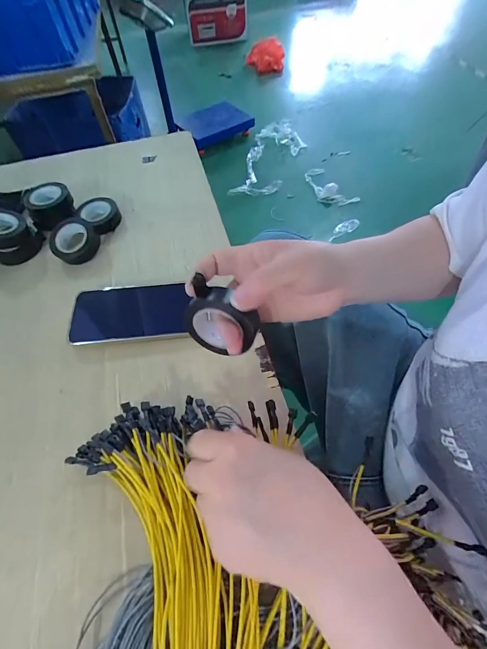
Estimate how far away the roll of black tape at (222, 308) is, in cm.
26.9
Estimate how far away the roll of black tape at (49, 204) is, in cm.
47.8
